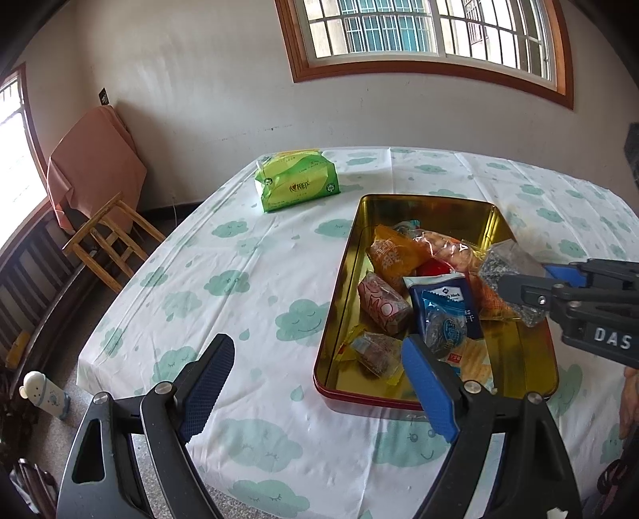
> Depth of the green tissue pack from the viewer?
38.0 cm
> How much is the distance from the cloud-print tablecloth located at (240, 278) to the green tissue pack located at (296, 183)?
18.5 cm
